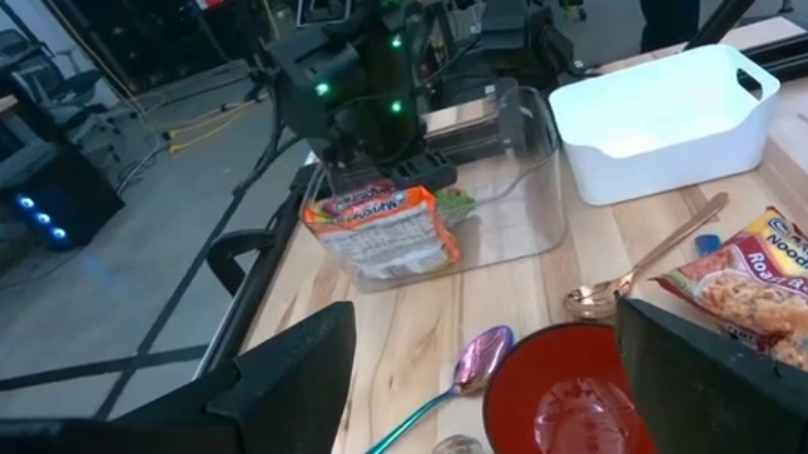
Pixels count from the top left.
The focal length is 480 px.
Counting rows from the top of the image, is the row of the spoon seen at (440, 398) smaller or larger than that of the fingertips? The row number is larger for the spoon seen at (440, 398).
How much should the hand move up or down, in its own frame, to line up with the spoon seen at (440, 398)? It's 195 mm down in the gripper's frame.
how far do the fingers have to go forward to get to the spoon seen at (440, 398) 221 mm or so.
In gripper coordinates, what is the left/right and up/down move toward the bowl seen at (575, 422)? The gripper should go 69 mm right and 158 mm down.
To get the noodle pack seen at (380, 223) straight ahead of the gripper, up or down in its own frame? Shift down.
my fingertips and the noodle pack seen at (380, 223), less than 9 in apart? no
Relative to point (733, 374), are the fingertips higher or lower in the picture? The fingertips are higher in the picture.
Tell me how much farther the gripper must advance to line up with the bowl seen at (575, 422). Something like 150 mm.
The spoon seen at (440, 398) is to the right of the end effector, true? no
